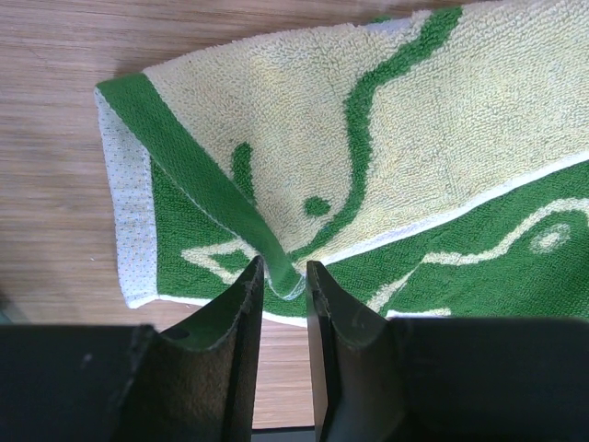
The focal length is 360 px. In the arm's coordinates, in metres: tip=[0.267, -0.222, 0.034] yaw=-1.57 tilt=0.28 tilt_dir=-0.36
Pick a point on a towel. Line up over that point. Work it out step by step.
Towel: at (408, 154)
Going straight down, the gripper lands at: (283, 238)
Gap right in the picture ~ 0.051 m
Gap up in the picture ~ 0.040 m
Picture right, in the arm's axes = (cos(yaw), sin(yaw)) = (cos(-1.57), sin(-1.57)) = (0.001, -1.000)
Picture up, in the arm's axes = (-sin(yaw), cos(yaw)) = (1.000, 0.001)
Move = gap right * picture right + gap up * picture up = 0.051 * (0.001, -1.000) + 0.040 * (1.000, 0.001) = (0.040, -0.051) m
New position = tip + move = (0.267, -0.222) + (0.040, -0.051) = (0.307, -0.273) m
Length of the move = sqrt(0.040**2 + (-0.051)**2) = 0.065 m
Already lined up (within 0.02 m)? 0.065 >= 0.02, so no
